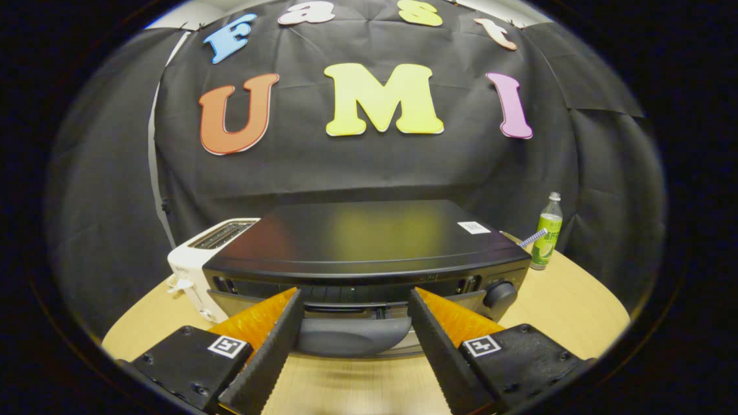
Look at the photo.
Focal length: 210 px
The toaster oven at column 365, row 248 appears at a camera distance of 188 mm.
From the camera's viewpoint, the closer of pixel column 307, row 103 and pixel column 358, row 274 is pixel column 358, row 274.
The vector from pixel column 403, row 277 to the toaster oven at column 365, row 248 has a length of 54 mm.
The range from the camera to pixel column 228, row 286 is 152 mm.
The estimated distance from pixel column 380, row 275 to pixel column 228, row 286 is 145 mm.
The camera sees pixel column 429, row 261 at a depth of 159 mm.
